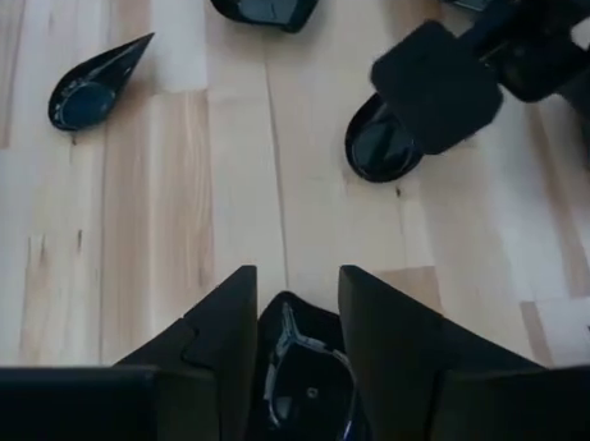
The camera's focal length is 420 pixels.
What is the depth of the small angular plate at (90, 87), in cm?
32.1
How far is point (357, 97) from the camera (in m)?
0.289
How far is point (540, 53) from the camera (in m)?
0.171
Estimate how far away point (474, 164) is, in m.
0.266
